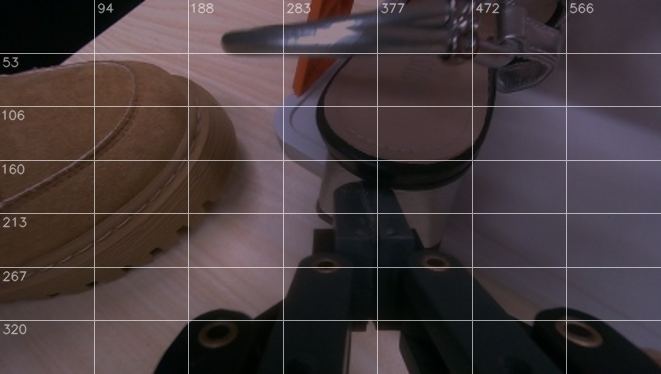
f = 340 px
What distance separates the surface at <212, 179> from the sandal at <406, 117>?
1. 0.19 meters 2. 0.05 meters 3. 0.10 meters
3
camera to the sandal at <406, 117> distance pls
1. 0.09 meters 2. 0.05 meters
1
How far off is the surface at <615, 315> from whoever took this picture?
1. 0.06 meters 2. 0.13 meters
2
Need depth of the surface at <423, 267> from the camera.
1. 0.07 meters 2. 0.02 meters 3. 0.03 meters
1
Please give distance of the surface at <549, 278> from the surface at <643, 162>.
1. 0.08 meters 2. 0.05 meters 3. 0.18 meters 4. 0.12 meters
1
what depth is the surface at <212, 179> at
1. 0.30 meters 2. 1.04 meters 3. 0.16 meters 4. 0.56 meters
3
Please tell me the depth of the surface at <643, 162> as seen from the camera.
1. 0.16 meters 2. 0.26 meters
1
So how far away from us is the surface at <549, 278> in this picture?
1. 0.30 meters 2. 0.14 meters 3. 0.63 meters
2
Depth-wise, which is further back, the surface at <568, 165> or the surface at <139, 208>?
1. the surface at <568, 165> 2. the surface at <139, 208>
1
